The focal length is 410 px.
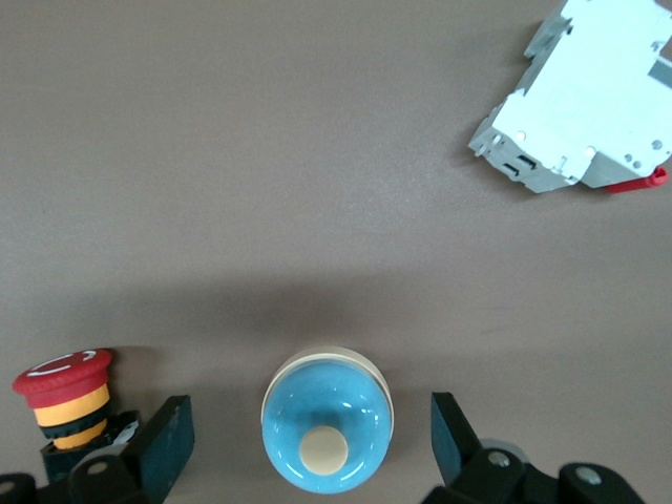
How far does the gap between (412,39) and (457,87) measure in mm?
32

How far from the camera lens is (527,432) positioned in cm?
20.2

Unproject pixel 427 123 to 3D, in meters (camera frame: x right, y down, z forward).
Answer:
(0.044, -0.064, 0.199)

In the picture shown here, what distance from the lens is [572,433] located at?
202mm

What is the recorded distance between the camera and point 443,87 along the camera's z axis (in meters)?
0.198

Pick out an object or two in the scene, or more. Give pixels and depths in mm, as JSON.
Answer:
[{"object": "round blue bell", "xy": [327, 422], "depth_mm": 168}]

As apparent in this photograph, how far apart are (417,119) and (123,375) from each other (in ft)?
0.641

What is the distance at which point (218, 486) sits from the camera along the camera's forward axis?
0.206 m

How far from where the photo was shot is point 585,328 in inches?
7.88

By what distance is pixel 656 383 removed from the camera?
0.657 ft

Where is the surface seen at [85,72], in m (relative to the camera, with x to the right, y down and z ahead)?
(-0.126, -0.090, 0.201)

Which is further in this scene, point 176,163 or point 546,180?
point 176,163

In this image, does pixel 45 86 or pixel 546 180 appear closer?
pixel 546 180

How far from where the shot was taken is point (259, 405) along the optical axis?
0.205 meters

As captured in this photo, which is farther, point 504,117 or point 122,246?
point 122,246

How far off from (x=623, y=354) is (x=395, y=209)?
13.5cm

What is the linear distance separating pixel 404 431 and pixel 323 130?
155 millimetres

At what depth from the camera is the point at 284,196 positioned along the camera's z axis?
0.201 meters
